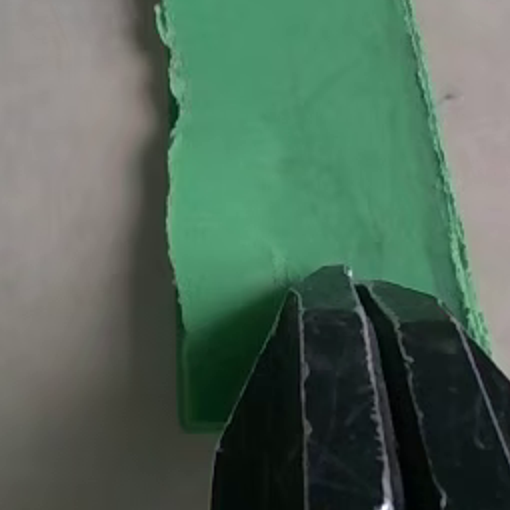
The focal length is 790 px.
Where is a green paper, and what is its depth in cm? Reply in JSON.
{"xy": [307, 149], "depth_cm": 11.6}
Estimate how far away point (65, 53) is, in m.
0.120
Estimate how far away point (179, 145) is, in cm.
11.4
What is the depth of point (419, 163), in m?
0.117
